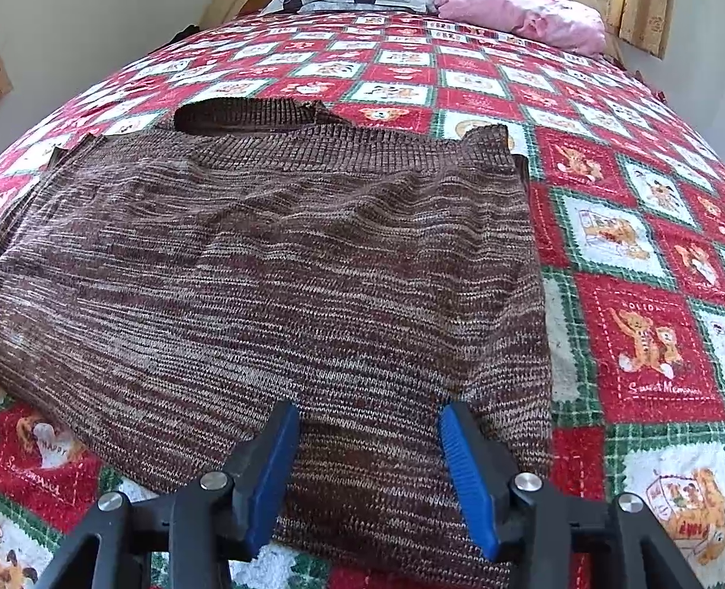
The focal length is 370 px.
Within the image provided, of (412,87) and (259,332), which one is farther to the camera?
(412,87)

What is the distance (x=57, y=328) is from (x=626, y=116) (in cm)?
70.9

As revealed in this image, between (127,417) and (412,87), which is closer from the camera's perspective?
(127,417)

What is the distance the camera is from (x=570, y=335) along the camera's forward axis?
0.149 m

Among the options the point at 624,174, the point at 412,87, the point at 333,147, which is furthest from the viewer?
the point at 412,87

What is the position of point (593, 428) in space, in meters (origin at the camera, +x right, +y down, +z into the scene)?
(0.093, 0.052, 0.117)

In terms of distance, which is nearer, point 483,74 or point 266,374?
point 266,374

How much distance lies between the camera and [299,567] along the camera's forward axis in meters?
0.086

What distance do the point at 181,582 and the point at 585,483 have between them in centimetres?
13.1

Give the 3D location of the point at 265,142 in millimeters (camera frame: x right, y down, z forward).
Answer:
(-69, -110, 240)

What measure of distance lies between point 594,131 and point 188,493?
18.75 inches

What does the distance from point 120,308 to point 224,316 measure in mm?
60

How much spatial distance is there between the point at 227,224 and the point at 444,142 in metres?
0.158

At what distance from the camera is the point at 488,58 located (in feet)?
1.672

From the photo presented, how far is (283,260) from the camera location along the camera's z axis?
0.528 feet

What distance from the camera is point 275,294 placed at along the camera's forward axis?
14.8cm

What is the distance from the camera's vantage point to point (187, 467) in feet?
0.337

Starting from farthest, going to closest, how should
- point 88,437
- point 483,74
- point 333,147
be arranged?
point 483,74
point 333,147
point 88,437

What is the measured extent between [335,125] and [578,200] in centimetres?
18.8

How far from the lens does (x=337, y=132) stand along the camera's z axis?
0.802ft

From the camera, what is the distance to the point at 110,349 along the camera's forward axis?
0.436 feet

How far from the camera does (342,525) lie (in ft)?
0.302

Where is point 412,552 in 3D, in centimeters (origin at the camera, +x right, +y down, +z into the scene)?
(1.4, 7.5, 8.6)
